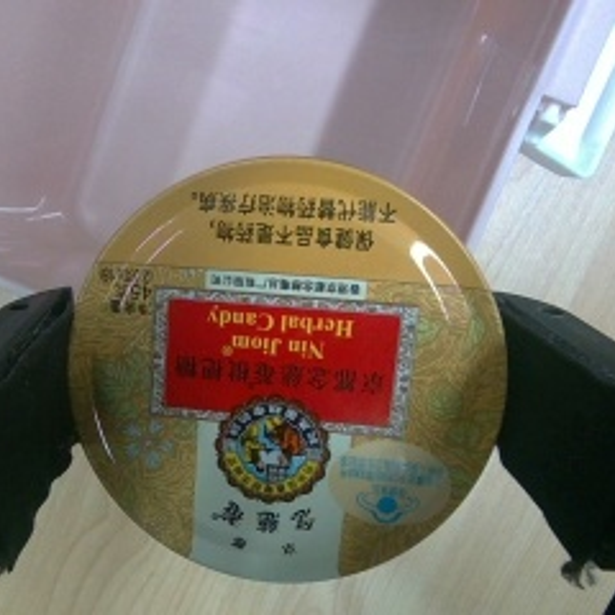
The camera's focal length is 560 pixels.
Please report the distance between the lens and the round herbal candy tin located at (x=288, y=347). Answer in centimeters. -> Close to 8.4 centimeters.
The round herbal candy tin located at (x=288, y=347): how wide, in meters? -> I'd put it at 0.067 meters.
